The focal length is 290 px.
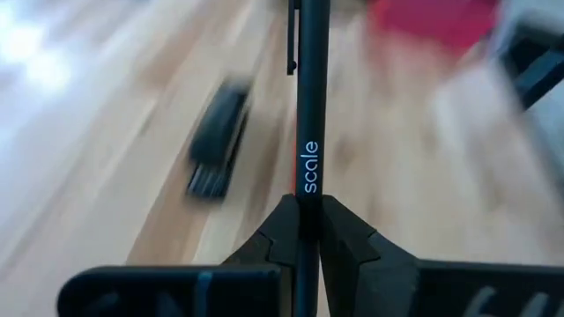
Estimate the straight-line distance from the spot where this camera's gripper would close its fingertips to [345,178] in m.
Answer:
0.178

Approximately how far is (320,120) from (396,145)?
0.252m

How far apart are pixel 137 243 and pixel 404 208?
0.763 ft

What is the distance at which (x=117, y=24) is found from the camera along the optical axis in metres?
0.357

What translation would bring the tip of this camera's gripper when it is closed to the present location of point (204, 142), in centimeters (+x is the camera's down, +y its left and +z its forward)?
(-3.3, 6.9, 10.2)

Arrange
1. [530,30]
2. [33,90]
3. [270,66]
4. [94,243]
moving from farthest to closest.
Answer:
[530,30]
[270,66]
[33,90]
[94,243]

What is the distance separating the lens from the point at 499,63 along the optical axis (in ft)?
1.599

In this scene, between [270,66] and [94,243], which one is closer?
[94,243]

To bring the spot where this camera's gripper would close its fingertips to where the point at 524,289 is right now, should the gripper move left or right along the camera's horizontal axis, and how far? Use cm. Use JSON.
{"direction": "right", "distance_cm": 2.0}

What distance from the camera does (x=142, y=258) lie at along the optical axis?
0.667ft

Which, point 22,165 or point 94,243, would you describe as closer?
point 94,243

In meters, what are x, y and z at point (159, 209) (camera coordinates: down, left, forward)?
(0.038, 0.099, 0.227)

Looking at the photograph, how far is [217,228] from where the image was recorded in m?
0.227

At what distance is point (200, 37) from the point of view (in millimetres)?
374

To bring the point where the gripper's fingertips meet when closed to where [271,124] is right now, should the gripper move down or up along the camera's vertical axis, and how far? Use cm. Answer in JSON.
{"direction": "up", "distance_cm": 5.8}

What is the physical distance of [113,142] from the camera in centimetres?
25.6

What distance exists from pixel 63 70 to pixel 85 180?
0.474 ft

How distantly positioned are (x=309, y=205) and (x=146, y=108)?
24.9cm

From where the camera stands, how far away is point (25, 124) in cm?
24.9

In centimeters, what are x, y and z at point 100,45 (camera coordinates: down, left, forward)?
(-13.5, 21.3, 32.9)

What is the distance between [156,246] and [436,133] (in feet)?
1.072

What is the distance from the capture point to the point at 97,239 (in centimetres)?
20.5

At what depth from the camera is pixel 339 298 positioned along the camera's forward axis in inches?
2.70

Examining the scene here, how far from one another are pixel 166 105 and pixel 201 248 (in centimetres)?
15.7

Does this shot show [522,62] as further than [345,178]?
Yes

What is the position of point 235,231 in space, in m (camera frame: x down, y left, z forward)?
(0.056, 0.038, 0.228)

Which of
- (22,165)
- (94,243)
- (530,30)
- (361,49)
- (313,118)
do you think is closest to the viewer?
(313,118)
